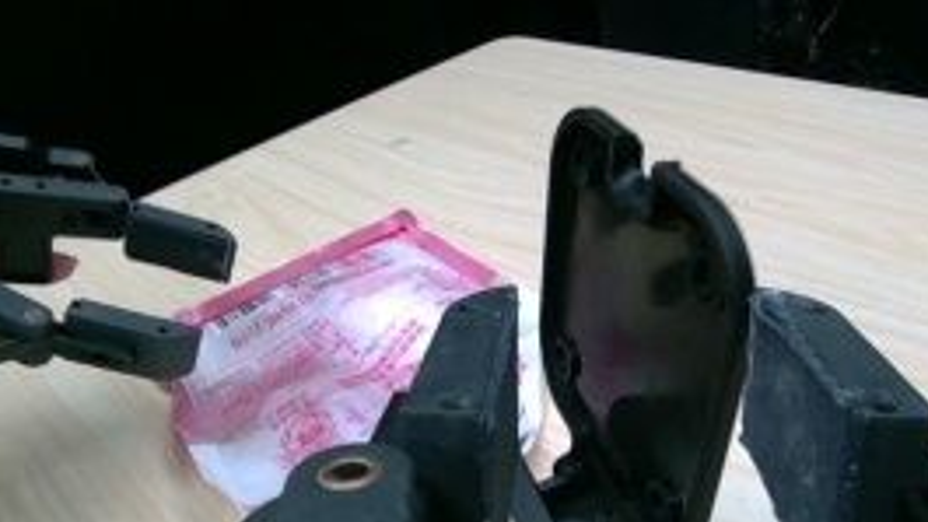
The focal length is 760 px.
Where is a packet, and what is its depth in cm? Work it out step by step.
Location: (316, 334)
Opposite edges: (180, 432), (467, 256)
Apparent span = √((467 - 180)² + (432 - 256)²) = 337 px
Physical span ≈ 15.1 cm
Depth = focal length × physical span / apparent span = 760 × 15.1 / 337 = 34.1 cm
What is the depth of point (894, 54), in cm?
181.1
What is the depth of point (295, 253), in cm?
44.8
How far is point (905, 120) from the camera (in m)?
0.486
